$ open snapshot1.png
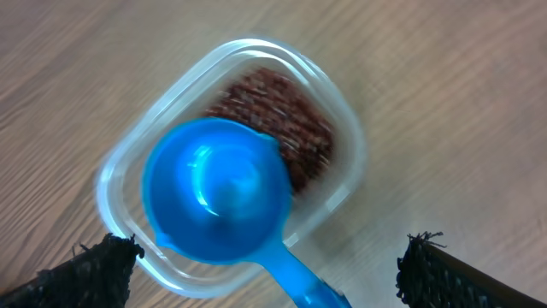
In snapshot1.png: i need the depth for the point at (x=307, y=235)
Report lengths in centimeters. The point at (x=307, y=235) sits about 24 centimeters away.
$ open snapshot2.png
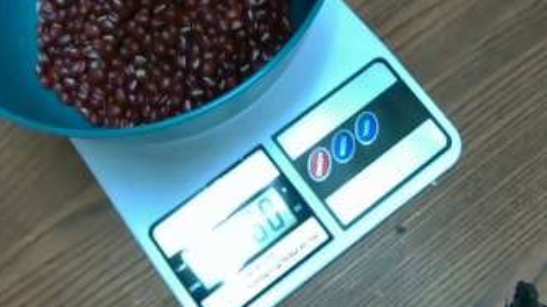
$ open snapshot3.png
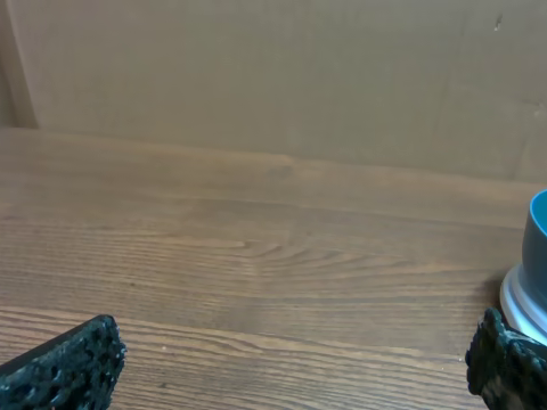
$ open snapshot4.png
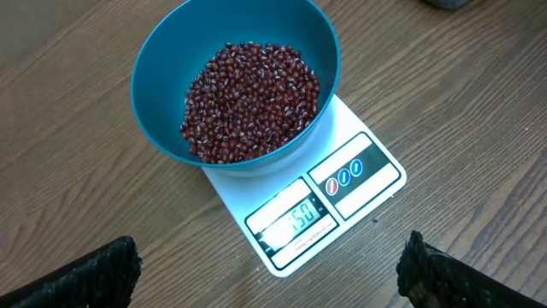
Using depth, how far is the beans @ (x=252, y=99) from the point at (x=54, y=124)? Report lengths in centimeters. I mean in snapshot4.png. Straight line: 28 centimeters.
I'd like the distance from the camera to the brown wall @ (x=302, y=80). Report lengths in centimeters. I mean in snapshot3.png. Around 56 centimeters.
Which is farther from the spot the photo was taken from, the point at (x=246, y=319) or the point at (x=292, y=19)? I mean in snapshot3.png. It's the point at (x=292, y=19).
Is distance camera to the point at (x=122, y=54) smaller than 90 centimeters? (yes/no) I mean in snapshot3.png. Yes.
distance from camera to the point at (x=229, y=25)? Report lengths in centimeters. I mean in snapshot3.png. Around 54 centimeters.
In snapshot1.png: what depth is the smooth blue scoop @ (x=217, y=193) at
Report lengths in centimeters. Somewhere near 20 centimeters.
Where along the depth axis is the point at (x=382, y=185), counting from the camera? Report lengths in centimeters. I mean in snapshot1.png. Roughly 23 centimeters.
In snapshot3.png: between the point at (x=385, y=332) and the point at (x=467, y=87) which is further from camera I think the point at (x=467, y=87).
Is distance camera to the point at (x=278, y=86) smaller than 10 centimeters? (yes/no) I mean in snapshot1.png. No.
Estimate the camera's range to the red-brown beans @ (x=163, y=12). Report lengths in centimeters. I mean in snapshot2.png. 23 centimeters from the camera.
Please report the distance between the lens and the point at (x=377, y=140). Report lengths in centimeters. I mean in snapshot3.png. It's roughly 59 centimeters from the lens.
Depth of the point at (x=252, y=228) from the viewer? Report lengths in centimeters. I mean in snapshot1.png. Roughly 19 centimeters.
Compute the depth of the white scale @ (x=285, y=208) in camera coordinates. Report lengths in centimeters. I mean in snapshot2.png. Its depth is about 25 centimeters.
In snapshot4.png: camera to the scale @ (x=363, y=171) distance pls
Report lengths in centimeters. Depth: 26 centimeters.
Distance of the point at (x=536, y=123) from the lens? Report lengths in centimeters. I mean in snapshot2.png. I'd estimate 27 centimeters.
